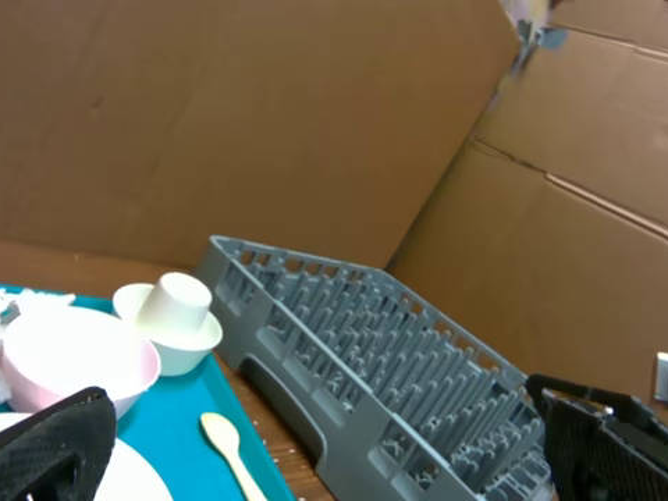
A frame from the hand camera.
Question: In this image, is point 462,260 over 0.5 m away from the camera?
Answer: yep

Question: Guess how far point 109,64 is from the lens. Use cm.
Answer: 52.5 cm

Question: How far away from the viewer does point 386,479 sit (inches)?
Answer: 16.3 in

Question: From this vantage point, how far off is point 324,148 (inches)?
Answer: 31.9 in

